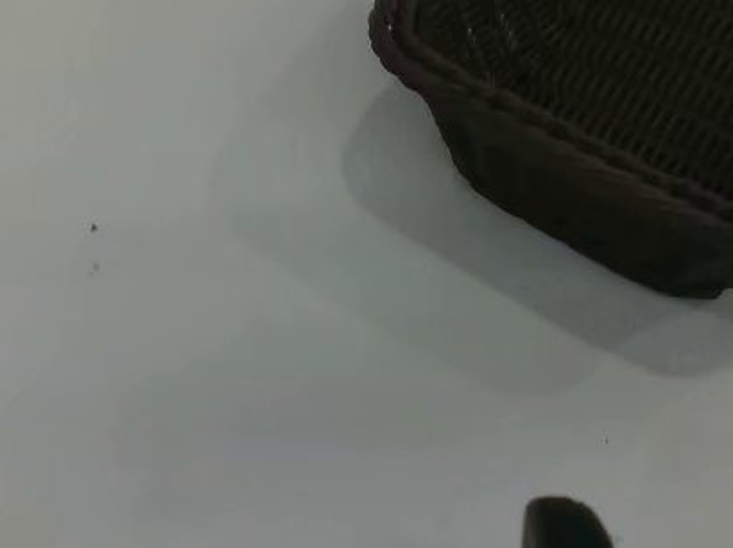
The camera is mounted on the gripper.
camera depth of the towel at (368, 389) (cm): Not in frame.
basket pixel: (608, 201)
